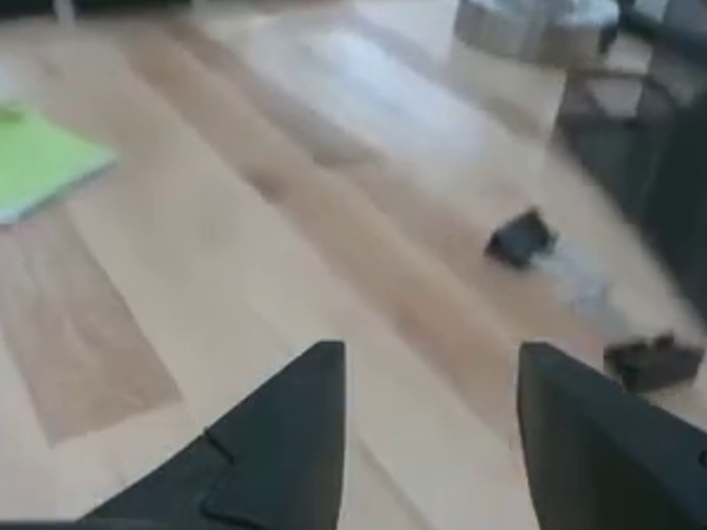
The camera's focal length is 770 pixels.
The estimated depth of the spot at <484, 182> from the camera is 16.5 in.
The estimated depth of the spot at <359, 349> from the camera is 11.9 in.
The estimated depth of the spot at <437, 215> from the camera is 15.3 in.
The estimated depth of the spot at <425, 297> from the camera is 13.1 in.
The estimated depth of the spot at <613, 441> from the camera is 3.0 in.
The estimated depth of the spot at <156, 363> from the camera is 11.2 in.
